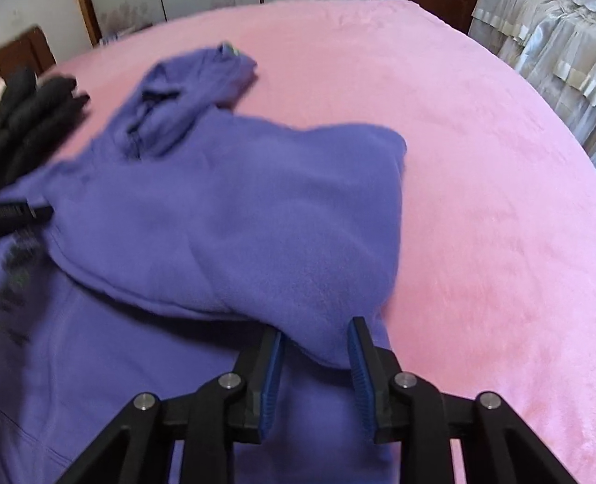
<question>Work out how far the pink bed at x=502, y=210 is from the camera's viewpoint. (in centimetres)</question>
<answer>19.7 cm from the camera.</answer>
<question>Work out how far the folded sleeve at x=245, y=233 is from the camera's viewpoint. (in centimetres)</question>
<answer>14.9 cm from the camera.</answer>
<question>Work out how far the surface at x=269, y=332 is from the camera's viewpoint. (in centimetres)</question>
<answer>10.9 cm from the camera.</answer>
<question>Work out how far the surface at x=396, y=421 is from the camera's viewpoint. (in centimetres)</question>
<answer>6.1 cm from the camera.</answer>
<question>Work out how far the surface at x=478, y=348 is from the camera's viewpoint. (in centimetres)</question>
<answer>14.4 cm from the camera.</answer>
<question>Work out how far the surface at x=331, y=15 is from the camera's viewpoint. (in centimetres)</question>
<answer>64.4 cm from the camera.</answer>
